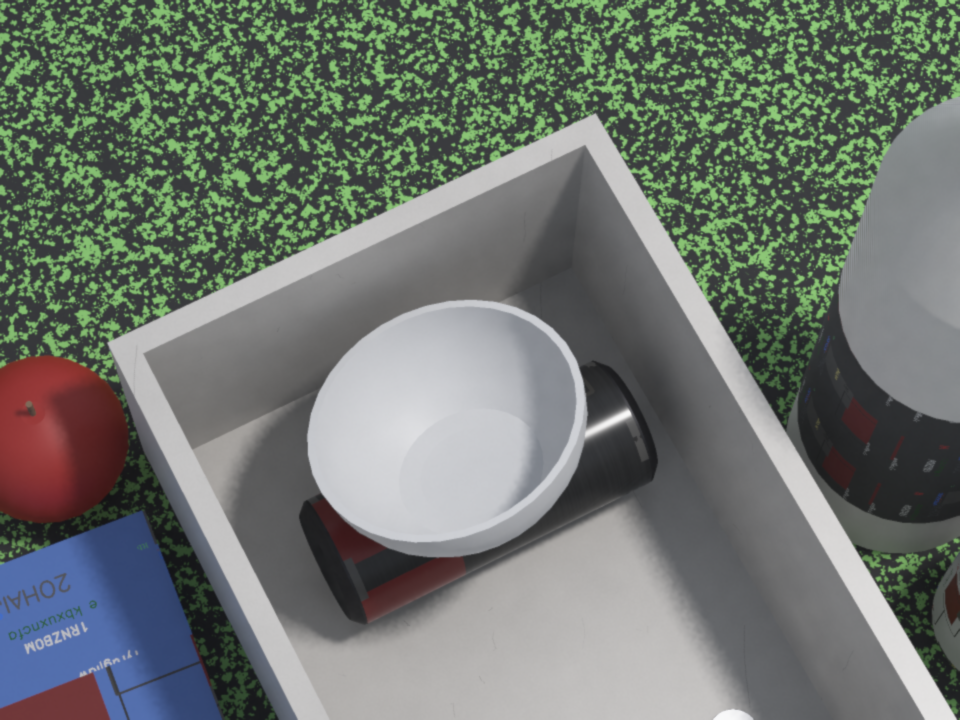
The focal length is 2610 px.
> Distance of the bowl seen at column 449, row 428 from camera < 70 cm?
No.
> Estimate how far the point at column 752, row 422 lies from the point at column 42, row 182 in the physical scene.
33.8 cm.
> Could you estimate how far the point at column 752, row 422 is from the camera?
93.2 cm.
